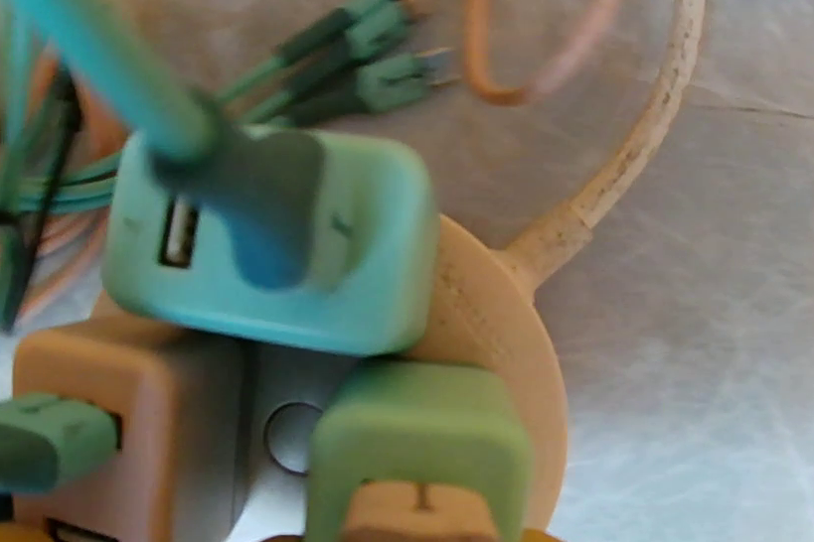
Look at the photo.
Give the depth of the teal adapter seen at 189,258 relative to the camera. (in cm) 7.8
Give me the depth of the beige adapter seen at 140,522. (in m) 0.076
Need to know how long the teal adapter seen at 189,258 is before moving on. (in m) 0.041
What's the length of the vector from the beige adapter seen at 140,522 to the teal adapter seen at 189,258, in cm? 3.6
